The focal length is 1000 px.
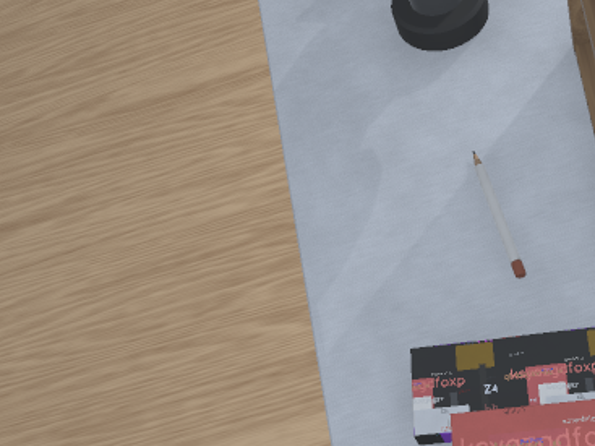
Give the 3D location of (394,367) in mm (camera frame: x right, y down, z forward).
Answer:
(83, 123, 859)

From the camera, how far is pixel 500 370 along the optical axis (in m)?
0.81

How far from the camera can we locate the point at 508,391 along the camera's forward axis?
2.606 ft

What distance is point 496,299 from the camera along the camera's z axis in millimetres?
863

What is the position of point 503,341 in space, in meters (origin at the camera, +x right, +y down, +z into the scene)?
(0.168, 0.097, 0.818)

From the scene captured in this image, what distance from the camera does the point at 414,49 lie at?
1041mm

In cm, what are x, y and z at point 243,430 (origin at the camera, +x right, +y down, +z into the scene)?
(-9.6, 37.7, 185.6)

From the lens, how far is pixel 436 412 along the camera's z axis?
0.80m

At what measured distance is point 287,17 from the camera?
1124mm

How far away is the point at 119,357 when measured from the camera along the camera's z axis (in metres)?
2.02

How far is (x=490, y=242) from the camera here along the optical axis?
89.4 centimetres

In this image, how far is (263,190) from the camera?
213.5cm
